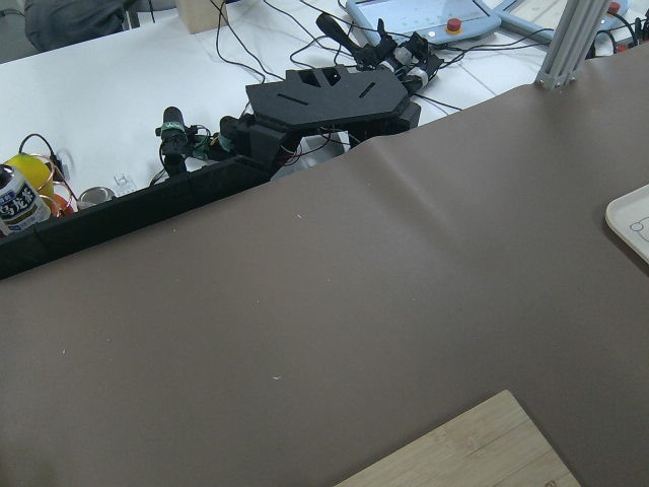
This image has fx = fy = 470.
- Verify: point (578, 448) has smaller depth from the camera than point (492, 18).
- Yes
- Give me the depth of point (538, 250). Tell me briefly.
- I'd estimate 577 millimetres.
- Is point (340, 445) less than 580 millimetres out from the lens?
- Yes
- how far away is point (538, 369) from the camera in this shot
Tell me briefly.
- About 487 millimetres from the camera.
- So is point (31, 148) further from the camera than 600 millimetres, would you say?
- Yes
- Estimate the camera's range to point (337, 423). Tell me briefly.
- I'd say 458 millimetres.
- How far is it from point (337, 423) over to point (492, 18)? Tell me briefly.
- About 915 millimetres.
